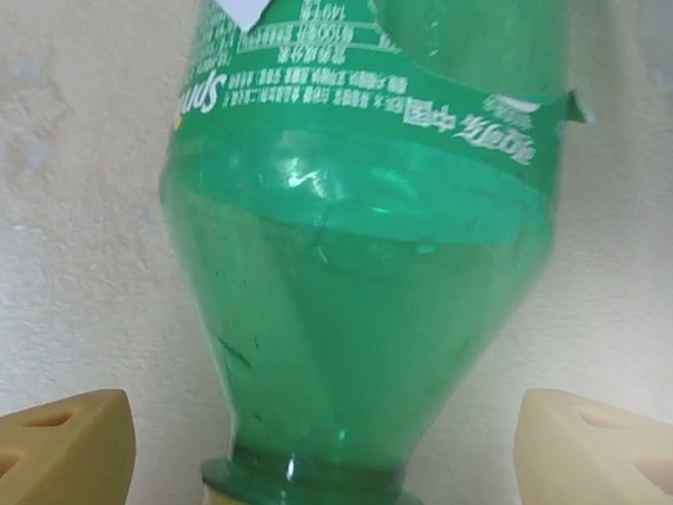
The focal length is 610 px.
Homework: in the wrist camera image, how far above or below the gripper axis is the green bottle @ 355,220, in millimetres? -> Shift 38 millimeters up to line up.
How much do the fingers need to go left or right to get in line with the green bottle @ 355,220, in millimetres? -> Close to 4 millimeters to the right.
